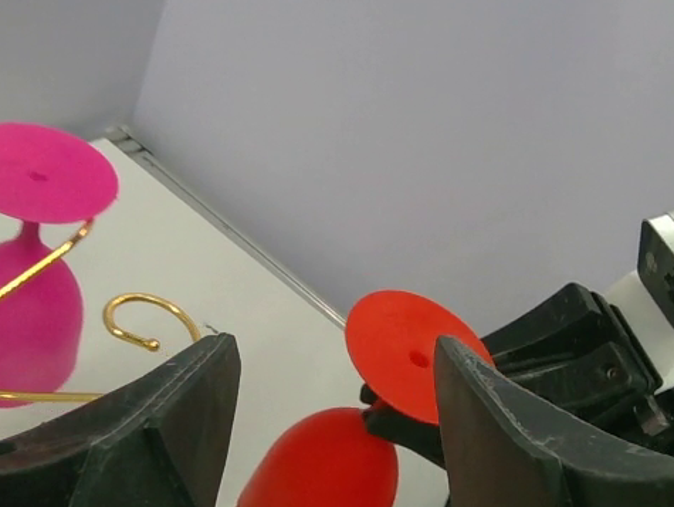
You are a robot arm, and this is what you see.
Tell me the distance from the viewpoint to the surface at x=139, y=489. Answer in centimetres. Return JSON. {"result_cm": 8.2}
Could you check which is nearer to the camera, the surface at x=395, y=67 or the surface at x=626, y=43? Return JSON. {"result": "surface at x=626, y=43"}
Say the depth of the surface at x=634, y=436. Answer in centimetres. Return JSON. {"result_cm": 23.5}
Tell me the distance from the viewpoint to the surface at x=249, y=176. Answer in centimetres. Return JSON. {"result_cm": 86.0}
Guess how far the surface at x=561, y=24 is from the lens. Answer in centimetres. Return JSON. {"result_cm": 61.7}
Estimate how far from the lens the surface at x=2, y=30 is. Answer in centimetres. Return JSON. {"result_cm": 62.1}
